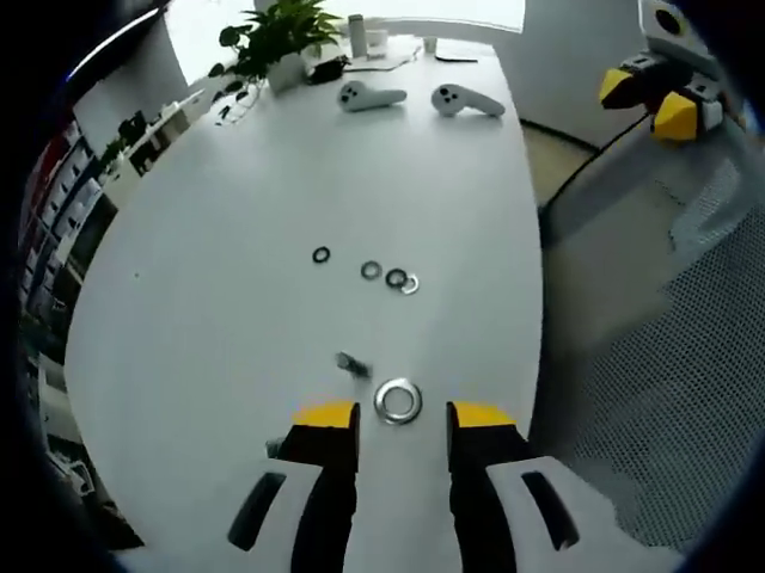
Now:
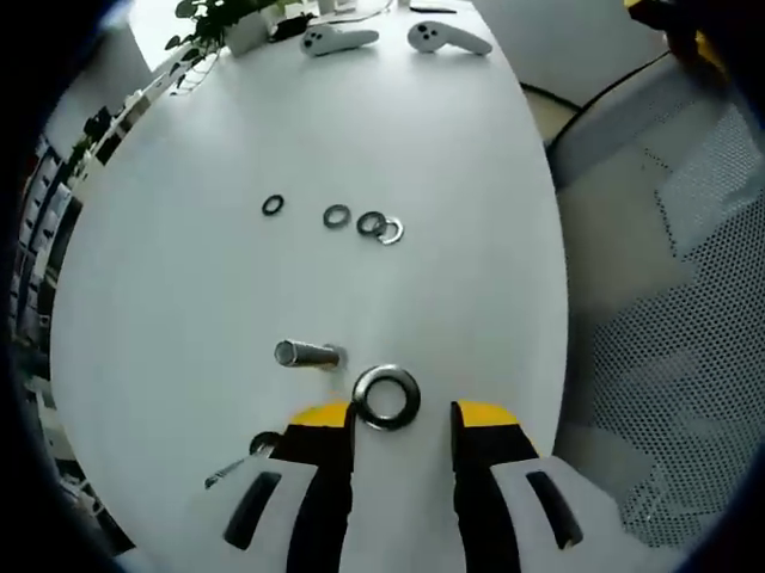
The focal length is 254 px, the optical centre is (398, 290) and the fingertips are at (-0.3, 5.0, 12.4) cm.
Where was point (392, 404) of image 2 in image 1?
[403, 406]
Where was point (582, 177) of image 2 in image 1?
[584, 226]
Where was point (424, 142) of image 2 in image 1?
[440, 208]
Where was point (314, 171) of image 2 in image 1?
[351, 228]
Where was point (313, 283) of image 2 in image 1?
[351, 319]
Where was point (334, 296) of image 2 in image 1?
[366, 329]
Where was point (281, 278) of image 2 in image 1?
[325, 313]
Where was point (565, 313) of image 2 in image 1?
[539, 349]
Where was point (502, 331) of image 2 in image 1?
[487, 359]
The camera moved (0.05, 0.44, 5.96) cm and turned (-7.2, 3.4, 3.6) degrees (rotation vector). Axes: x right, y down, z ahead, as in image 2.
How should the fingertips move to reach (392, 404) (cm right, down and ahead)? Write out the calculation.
In image 1: (403, 406)
Lens distortion: too large to triangulate
Depth by eye ≈ 12.8 cm
Right of the camera ≈ -0.3 cm
Down from the camera ≈ 6.2 cm
Offset = (right, down, depth) - fingertips = (-0.3, 6.2, 12.8) - (-0.3, 5.0, 12.4) = (0.0, 1.2, 0.4) cm
Between the fingers? maybe
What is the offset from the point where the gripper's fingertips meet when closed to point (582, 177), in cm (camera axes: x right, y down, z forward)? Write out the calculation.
In image 1: (584, 226)
Lens distortion: too large to triangulate
Depth by eye ≈ 16.9 cm
Right of the camera ≈ 16.8 cm
Down from the camera ≈ -10.4 cm
Offset = (right, down, depth) - fingertips = (16.8, -10.4, 16.9) - (-0.3, 5.0, 12.4) = (17.1, -15.4, 4.5) cm
Between the fingers? no
